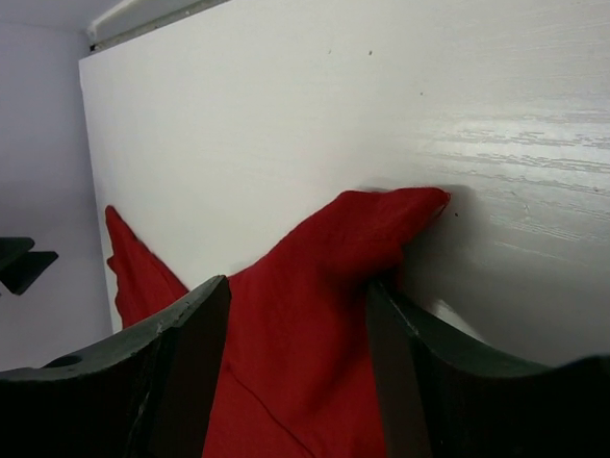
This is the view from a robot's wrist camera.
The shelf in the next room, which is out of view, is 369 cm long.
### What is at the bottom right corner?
It is a black gripper finger.

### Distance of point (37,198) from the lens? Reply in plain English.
It's roughly 0.679 m from the lens.

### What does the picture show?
A black two-fingered gripper is positioned over a crumpled red cloth on a white surface.

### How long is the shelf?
The shelf is 369 cm long.

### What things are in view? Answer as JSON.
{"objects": ["red cloth", "white surface", "black gripper fingers"]}

